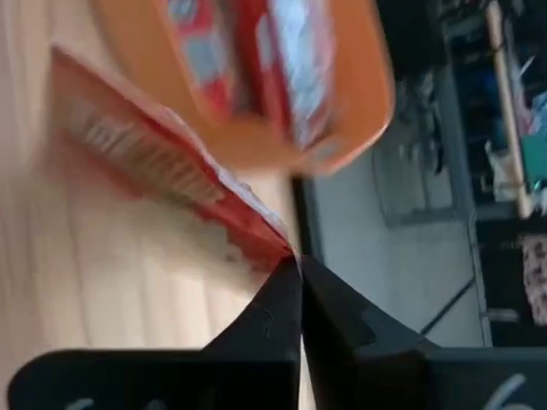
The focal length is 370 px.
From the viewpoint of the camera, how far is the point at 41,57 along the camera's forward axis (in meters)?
0.211

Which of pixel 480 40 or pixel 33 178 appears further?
pixel 480 40

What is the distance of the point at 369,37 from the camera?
0.321 meters

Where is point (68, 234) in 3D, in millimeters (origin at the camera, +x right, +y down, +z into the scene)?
(-120, 17, 215)

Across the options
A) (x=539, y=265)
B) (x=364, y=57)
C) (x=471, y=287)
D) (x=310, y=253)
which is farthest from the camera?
(x=471, y=287)

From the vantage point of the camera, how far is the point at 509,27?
228.5cm

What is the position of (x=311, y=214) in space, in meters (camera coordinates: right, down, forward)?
(0.041, 0.011, 0.402)

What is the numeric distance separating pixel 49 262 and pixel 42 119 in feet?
0.269

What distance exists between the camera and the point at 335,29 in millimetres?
327

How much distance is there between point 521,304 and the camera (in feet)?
11.535

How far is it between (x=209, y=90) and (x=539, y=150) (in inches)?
117.71

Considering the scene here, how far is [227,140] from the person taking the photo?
224mm

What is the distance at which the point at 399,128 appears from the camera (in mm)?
2828

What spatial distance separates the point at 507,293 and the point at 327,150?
4.065 meters

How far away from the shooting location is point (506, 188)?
2.577 meters

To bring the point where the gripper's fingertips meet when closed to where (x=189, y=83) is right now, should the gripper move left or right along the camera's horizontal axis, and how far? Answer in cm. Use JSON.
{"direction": "left", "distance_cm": 5.8}

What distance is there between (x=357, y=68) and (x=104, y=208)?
0.777 feet

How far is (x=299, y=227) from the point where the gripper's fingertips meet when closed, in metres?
0.287

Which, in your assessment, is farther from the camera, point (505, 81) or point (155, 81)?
point (505, 81)

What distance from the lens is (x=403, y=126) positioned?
281.0cm

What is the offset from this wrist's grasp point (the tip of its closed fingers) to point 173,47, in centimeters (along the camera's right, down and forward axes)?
(-6.6, -11.0, 10.2)

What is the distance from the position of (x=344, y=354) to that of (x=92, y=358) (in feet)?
0.138

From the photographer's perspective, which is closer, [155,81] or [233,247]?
[233,247]

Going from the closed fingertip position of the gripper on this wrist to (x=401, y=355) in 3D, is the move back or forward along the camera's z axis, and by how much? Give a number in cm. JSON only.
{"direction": "back", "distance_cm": 6.5}

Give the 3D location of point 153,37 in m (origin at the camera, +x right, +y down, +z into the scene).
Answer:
(-0.070, -0.098, 0.215)

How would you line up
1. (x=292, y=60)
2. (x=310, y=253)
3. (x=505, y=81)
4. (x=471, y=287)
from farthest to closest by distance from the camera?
(x=471, y=287) > (x=505, y=81) > (x=310, y=253) > (x=292, y=60)

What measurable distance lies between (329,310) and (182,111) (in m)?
0.189
